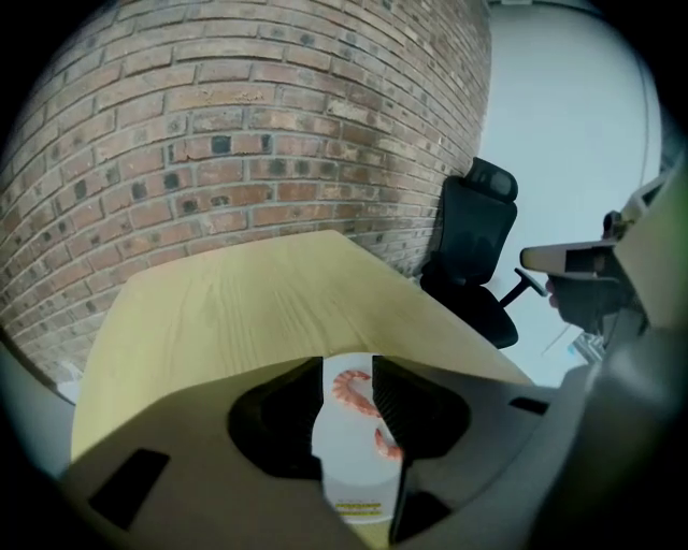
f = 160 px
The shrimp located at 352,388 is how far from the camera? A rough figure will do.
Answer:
5 in
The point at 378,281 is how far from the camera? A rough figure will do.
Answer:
12 in
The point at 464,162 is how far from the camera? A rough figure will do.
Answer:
28 in
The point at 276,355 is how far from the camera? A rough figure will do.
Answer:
7 in
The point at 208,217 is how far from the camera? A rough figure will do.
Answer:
12 in
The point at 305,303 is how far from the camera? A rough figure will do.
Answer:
9 in
